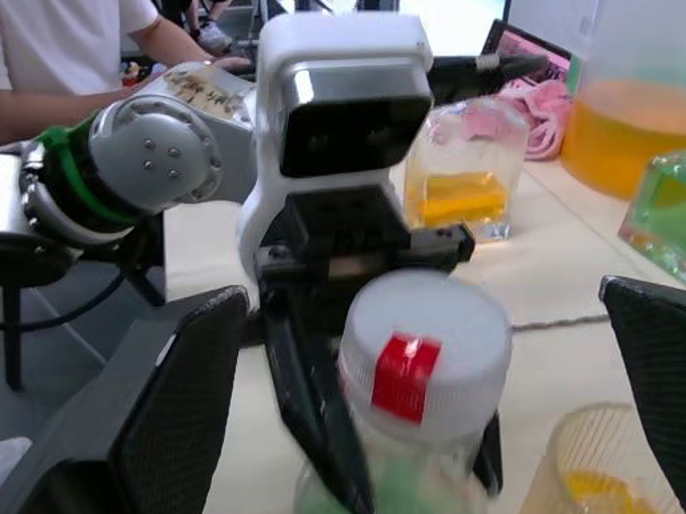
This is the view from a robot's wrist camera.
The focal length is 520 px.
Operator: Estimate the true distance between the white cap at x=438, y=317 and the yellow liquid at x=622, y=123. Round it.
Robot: roughly 48 cm
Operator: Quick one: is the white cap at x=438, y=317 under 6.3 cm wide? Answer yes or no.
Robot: yes
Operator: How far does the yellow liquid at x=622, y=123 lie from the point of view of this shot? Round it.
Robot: roughly 51 cm
